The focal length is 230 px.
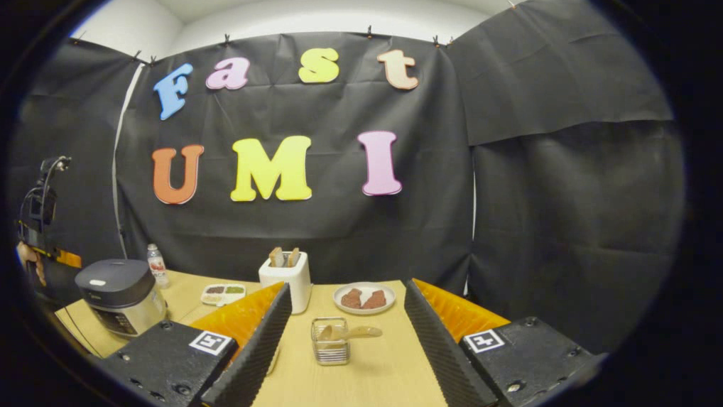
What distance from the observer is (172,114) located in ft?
2.494

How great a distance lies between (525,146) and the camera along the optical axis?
0.684 m

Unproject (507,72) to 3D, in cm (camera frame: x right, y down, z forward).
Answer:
(65.2, -62.6, 67.5)

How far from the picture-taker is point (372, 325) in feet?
1.805

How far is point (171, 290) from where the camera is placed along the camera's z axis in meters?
0.575

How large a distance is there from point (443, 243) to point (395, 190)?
370mm

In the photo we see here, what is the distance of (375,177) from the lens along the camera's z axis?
0.954 metres

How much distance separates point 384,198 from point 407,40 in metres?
1.101

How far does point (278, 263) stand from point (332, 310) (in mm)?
238

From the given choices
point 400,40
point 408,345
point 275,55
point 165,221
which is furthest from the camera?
point 400,40

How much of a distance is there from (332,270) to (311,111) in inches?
31.81

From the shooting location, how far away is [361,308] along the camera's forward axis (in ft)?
2.075

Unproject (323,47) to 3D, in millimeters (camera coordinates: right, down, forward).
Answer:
(-186, -955, 948)

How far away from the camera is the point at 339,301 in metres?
0.677

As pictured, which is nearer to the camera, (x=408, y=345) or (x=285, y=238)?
(x=408, y=345)

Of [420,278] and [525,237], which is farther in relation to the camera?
[420,278]

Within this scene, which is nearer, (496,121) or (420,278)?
(496,121)

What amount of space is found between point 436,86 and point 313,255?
112.1 centimetres

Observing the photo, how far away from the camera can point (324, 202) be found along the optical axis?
3.068ft

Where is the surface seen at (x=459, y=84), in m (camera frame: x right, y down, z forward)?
(0.554, -0.733, 1.009)

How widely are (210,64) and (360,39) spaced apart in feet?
2.838

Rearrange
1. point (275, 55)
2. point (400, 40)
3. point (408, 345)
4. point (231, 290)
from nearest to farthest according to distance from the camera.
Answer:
point (408, 345) < point (231, 290) < point (275, 55) < point (400, 40)

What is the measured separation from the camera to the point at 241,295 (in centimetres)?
65.4
